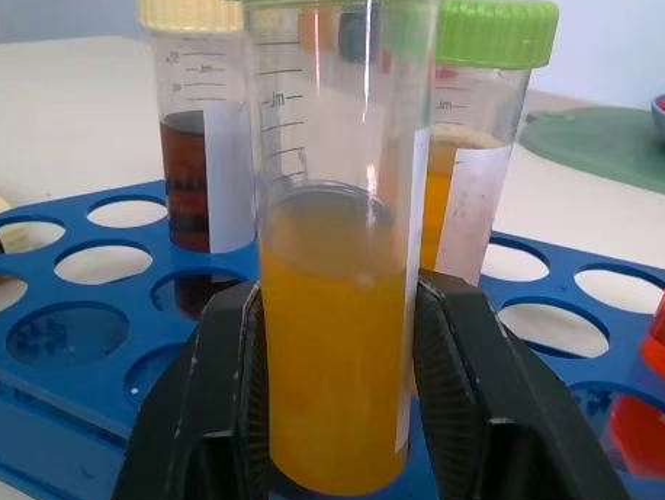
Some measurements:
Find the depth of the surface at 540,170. ~40.0 centimetres
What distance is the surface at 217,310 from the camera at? ~8.9 centimetres
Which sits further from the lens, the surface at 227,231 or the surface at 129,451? The surface at 227,231
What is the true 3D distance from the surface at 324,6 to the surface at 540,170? ~35.7 centimetres
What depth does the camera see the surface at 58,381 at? ~11.9 centimetres
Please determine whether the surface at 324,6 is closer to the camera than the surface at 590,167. Yes
